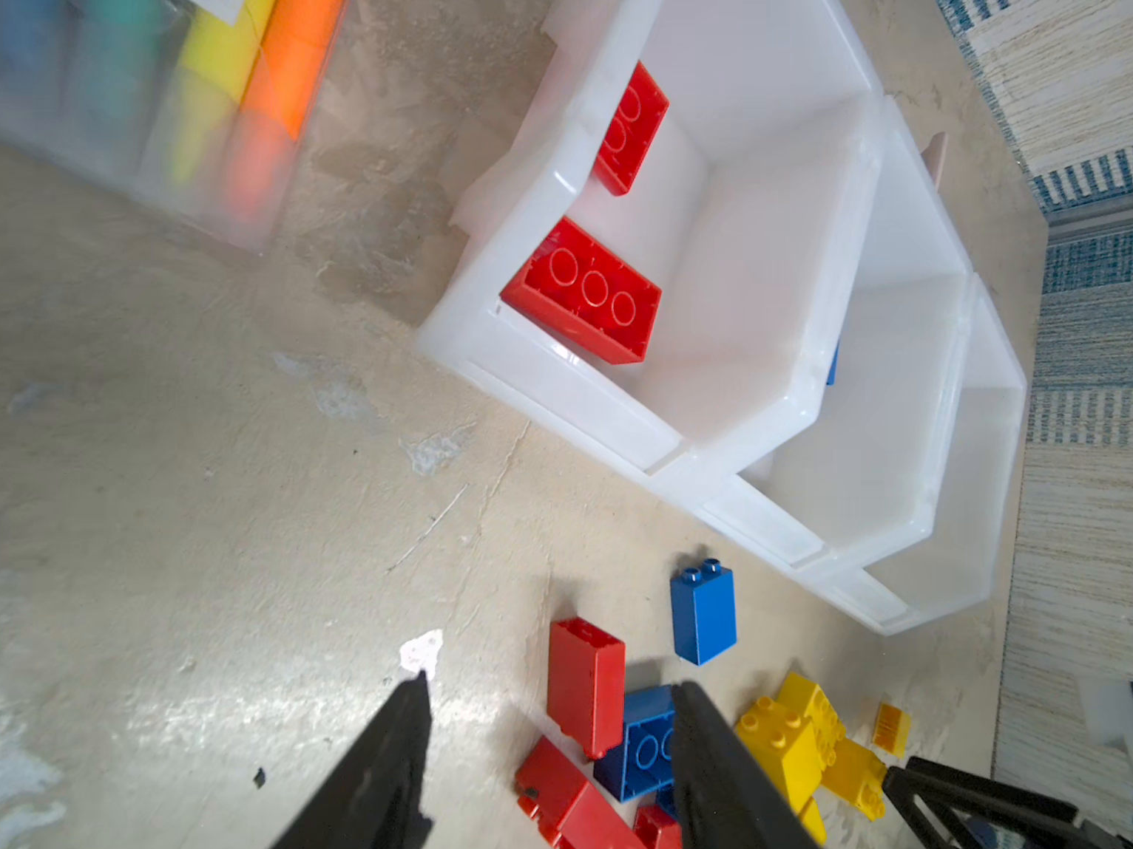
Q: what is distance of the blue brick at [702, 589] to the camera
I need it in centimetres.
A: about 25.0 centimetres
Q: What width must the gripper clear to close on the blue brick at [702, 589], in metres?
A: about 0.034 metres
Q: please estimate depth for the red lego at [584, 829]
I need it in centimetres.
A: about 19.1 centimetres
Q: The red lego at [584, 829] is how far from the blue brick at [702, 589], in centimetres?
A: about 11.0 centimetres
